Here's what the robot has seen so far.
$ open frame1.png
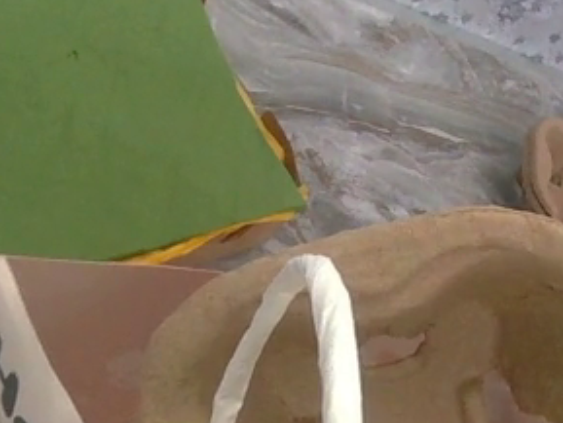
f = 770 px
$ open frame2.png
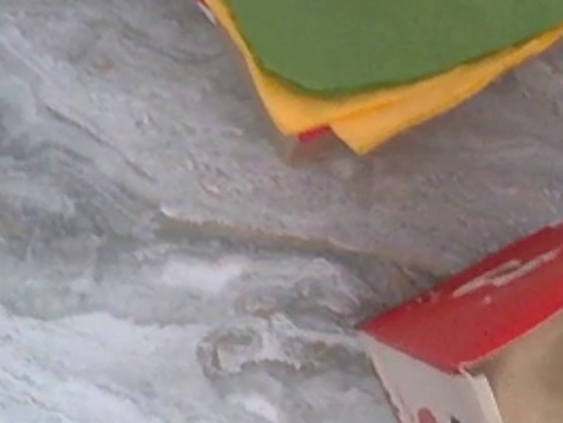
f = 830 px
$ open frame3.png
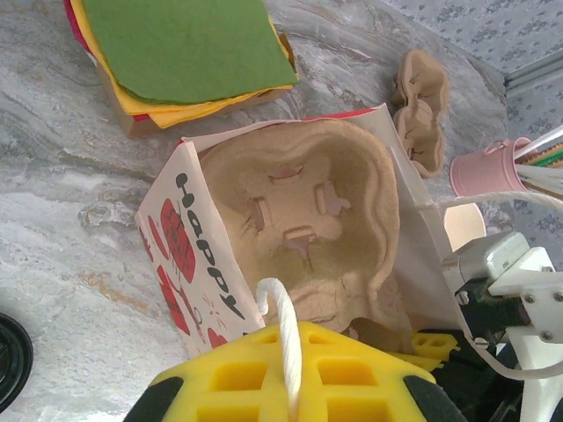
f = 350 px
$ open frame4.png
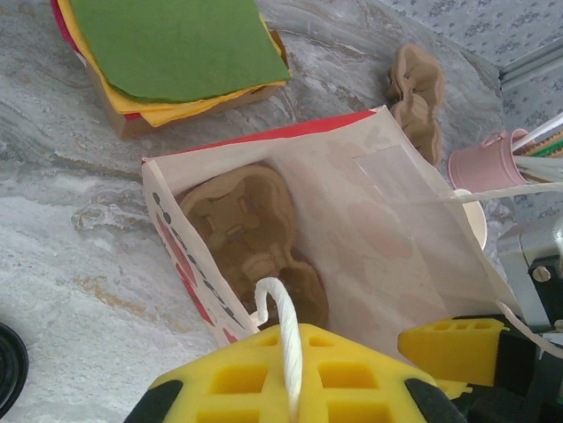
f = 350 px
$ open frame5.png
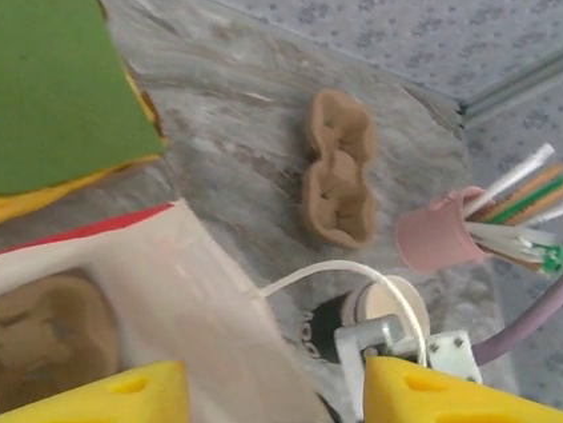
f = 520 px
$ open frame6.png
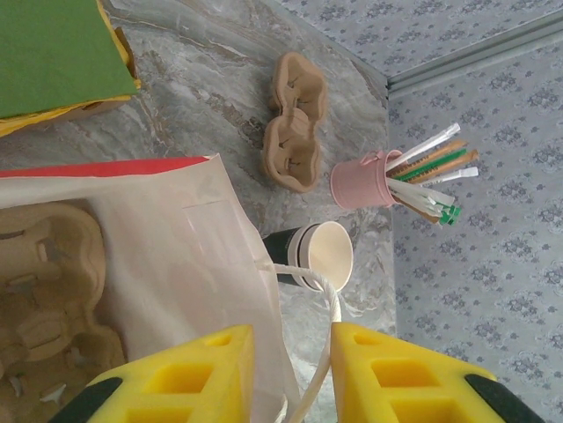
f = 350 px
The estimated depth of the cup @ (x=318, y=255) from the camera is 48.3 cm.
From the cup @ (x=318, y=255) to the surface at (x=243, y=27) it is 36.5 cm.
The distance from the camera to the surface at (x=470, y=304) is 71.7 cm.
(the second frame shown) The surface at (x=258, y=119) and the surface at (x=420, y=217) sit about 9.0 cm from each other.
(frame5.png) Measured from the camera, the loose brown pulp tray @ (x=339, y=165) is 65.6 cm away.
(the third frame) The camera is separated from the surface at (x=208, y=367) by 6.7 cm.
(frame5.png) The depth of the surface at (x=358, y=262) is 69.4 cm.
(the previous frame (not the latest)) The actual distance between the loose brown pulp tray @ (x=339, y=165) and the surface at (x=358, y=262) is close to 13.2 cm.
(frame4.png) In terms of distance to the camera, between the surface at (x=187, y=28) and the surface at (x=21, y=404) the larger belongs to the surface at (x=187, y=28).
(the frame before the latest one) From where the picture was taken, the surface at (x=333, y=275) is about 66.1 cm away.
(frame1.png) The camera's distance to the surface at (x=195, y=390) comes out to 13.7 cm.
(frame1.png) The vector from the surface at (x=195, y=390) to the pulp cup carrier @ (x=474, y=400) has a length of 7.5 cm.
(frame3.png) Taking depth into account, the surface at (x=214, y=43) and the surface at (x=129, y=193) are 18.4 cm apart.
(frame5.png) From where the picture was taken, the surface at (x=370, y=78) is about 83.7 cm away.
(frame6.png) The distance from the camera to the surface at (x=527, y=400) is 63.1 cm.
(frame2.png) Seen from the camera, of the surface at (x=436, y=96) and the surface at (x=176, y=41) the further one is the surface at (x=176, y=41).
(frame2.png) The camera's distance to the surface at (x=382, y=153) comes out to 40.3 cm.
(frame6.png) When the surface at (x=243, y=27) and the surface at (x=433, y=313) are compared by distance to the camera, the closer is the surface at (x=243, y=27).
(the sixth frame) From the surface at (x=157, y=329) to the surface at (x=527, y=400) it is 69.5 cm.
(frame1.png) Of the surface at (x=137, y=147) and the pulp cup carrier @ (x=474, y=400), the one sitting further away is the surface at (x=137, y=147).
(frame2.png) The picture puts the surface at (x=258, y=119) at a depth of 40.1 cm.
